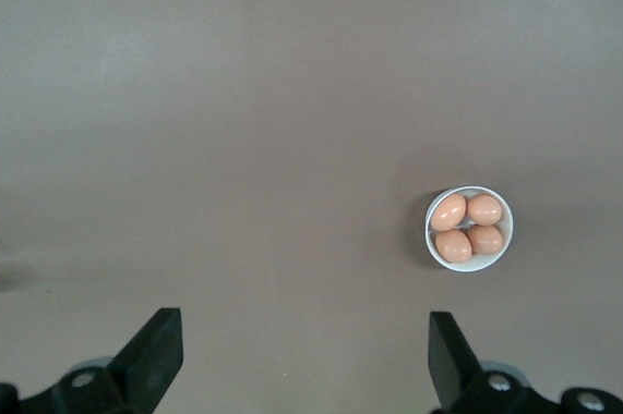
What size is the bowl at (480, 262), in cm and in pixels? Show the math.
True span ≈ 11.7 cm
Edges: (424, 229), (512, 229)
Span in the image = 512 - 424 = 88 px
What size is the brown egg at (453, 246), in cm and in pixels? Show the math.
True span ≈ 4.4 cm
Edges: (449, 230), (457, 263)
Span in the image = sqrt((457 - 449)^2 + (263 - 230)^2) = 34 px
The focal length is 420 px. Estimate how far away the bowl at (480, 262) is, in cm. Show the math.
Distance from the camera = focal length * true span / span in the image = 420 * 11.7 / 88 = 55.8 cm
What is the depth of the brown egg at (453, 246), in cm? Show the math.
Distance from the camera = focal length * true span / span in the image = 420 * 4.4 / 34 = 54.4 cm
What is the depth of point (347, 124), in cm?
57.5
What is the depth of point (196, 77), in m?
0.553
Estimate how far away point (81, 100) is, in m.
0.550
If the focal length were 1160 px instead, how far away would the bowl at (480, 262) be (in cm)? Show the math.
Distance from the camera = focal length * true span / span in the image = 1160 * 11.7 / 88 = 154.2 cm
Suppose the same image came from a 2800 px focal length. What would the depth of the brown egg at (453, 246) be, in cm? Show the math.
Distance from the camera = focal length * true span / span in the image = 2800 * 4.4 / 34 = 362.4 cm
